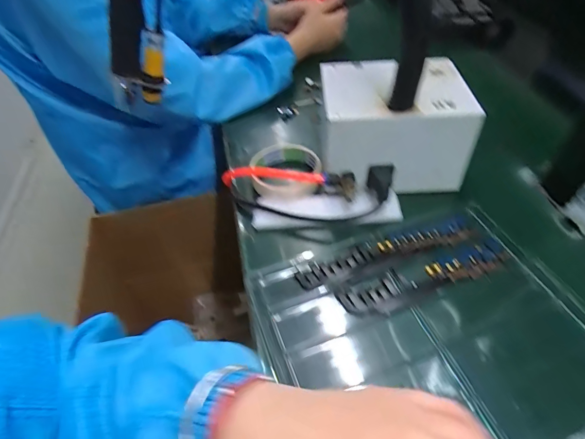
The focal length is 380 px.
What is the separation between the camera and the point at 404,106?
1.215 feet

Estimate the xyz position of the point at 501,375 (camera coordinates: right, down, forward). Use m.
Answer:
(0.167, 0.125, 0.301)

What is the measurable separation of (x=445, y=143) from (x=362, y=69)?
134mm

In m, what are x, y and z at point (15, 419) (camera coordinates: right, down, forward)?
(-0.158, 0.114, 0.214)

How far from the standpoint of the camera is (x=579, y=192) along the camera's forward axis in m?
0.364

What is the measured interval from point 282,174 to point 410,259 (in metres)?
0.168

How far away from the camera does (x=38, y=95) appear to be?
576 millimetres

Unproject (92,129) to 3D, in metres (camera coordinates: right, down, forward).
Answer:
(-0.328, -0.147, 0.614)

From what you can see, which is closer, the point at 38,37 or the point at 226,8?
the point at 38,37

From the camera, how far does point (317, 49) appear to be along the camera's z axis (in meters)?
0.653

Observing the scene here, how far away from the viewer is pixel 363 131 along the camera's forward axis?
370 mm

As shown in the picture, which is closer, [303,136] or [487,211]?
[487,211]

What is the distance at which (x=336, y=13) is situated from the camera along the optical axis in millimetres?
630

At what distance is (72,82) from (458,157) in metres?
0.551

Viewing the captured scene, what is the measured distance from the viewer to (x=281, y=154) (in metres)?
0.486

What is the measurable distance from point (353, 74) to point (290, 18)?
289 mm

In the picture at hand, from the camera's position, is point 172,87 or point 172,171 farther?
point 172,171

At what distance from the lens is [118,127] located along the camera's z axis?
0.621 m

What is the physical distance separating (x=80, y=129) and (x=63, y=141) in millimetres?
42

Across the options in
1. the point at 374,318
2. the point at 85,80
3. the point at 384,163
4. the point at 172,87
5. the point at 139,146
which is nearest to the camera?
the point at 374,318

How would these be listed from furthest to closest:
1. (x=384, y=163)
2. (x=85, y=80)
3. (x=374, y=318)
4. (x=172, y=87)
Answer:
(x=85, y=80)
(x=172, y=87)
(x=384, y=163)
(x=374, y=318)

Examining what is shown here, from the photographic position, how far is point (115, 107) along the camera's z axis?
23.73 inches

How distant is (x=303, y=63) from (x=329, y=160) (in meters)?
0.313
